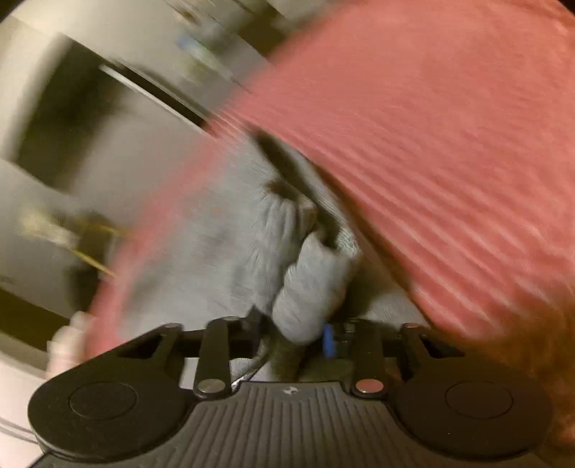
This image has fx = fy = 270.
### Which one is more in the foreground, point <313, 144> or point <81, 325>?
point <313, 144>

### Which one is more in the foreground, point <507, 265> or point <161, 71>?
point <507, 265>

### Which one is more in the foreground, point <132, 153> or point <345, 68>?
point <345, 68>

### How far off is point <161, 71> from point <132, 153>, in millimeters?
638

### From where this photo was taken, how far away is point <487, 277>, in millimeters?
124

